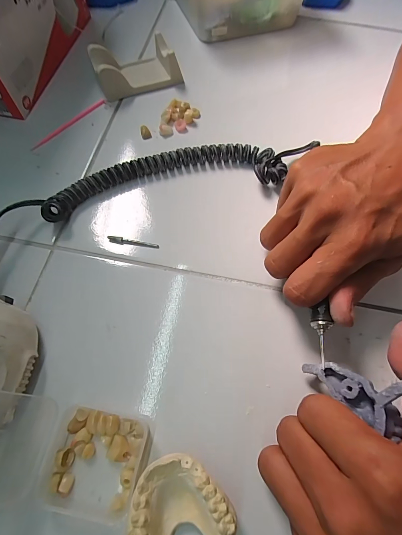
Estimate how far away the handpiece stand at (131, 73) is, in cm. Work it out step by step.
Edges: (95, 74), (175, 55)
Real size: about 8.9 cm
Apparent size = sqrt((175 - 95)^2 + (74 - 55)^2) = 82 px
Focal length: about 290 px
Depth = focal length * real size / apparent size = 290 * 8.9 / 82 = 31.5 cm
